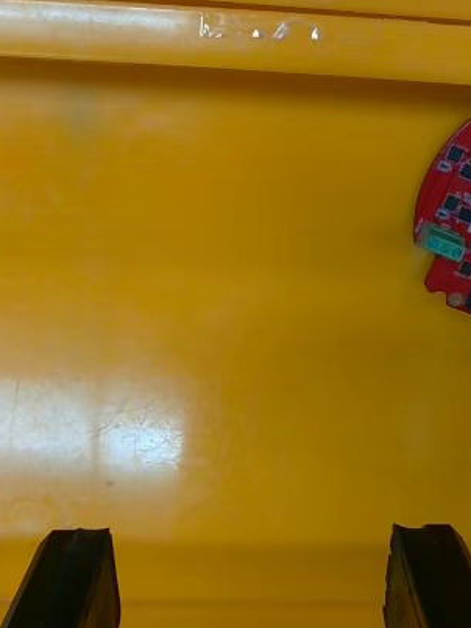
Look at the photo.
The surface at <440, 349> is it farther from camera than the surface at <325, 527>?
[A] Yes
[B] No
[B] No
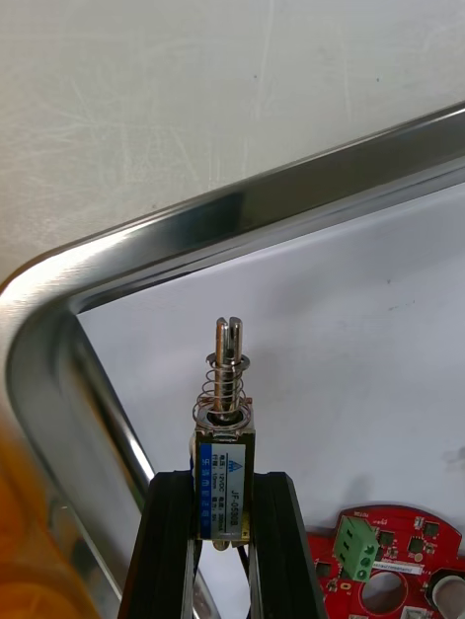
The surface at <28, 50> is it farther from camera than the board at <392, 568>?
[A] Yes
[B] No
[B] No
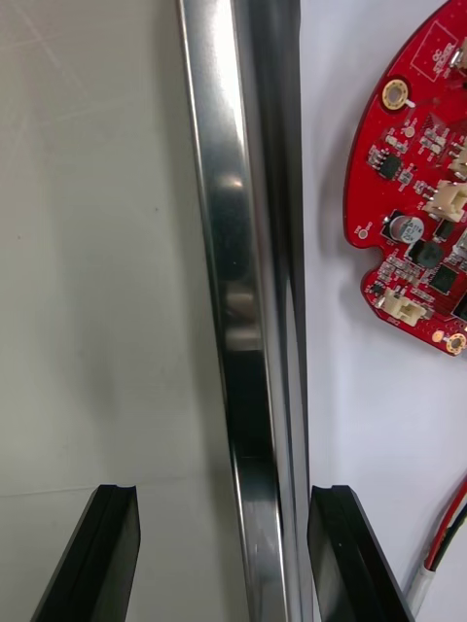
The tabletop at <88, 243> is it farther from camera than the tray at <228, 291>?
[A] No
[B] Yes
[B] Yes
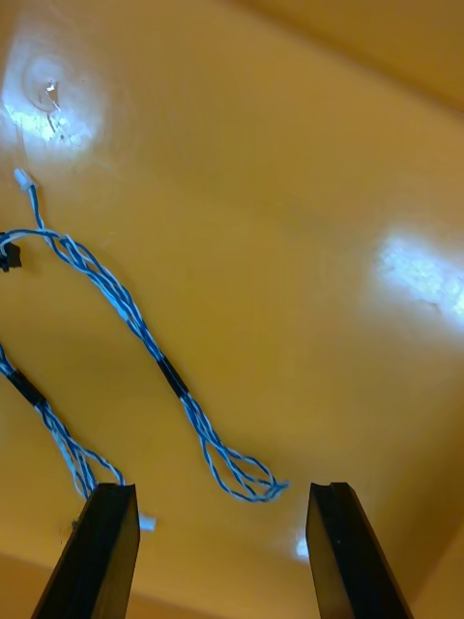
The yellow bin at <337, 213> is it farther from camera than the surface at <416, 542>?
[A] Yes
[B] No
[B] No
